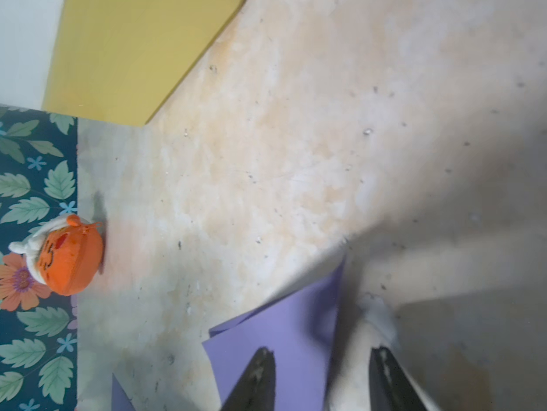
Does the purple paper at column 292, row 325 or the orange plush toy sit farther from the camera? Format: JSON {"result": "orange plush toy"}
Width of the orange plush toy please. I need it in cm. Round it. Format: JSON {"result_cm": 10}
